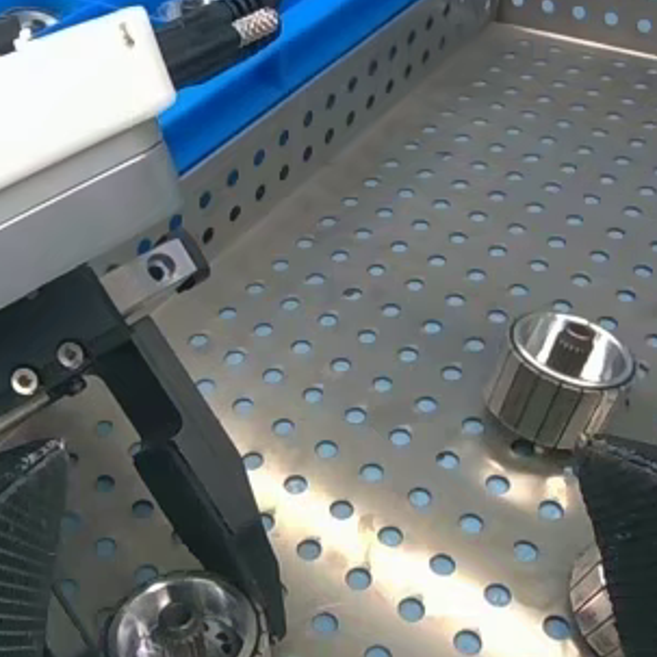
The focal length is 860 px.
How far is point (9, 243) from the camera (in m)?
0.12
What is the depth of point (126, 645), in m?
0.19
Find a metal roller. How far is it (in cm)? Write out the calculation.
Position in the image: (562, 376)
Edges: (529, 438), (587, 322)
Apparent span = √((587 − 529)² + (438 − 322)²) = 130 px
True span ≈ 3.9 cm
Depth = focal length × true span ÷ apparent span = 860 × 3.9 ÷ 130 = 25.8 cm
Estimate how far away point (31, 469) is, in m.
0.09
